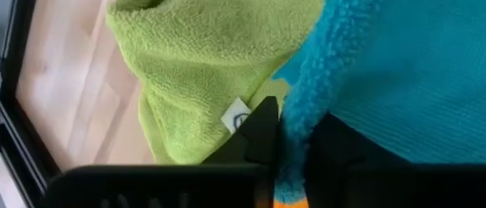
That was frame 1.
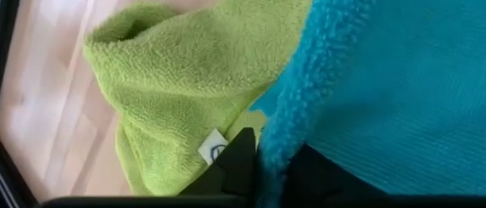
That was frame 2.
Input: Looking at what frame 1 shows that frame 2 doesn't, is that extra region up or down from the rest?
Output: Down.
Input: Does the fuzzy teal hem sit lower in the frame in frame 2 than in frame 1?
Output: Yes.
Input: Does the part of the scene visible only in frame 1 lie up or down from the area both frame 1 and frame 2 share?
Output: Down.
